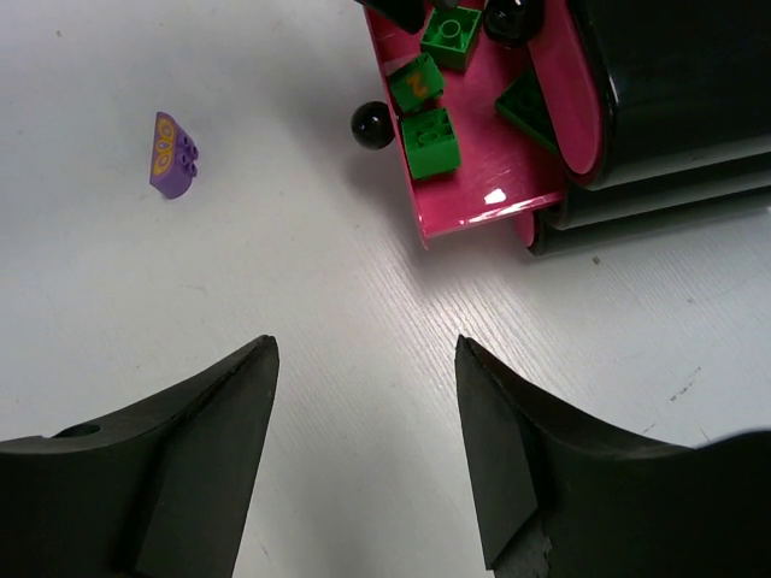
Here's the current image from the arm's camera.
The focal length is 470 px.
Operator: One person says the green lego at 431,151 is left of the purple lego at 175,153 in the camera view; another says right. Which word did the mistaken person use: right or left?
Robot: left
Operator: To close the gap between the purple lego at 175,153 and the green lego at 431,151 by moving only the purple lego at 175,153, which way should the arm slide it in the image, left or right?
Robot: right
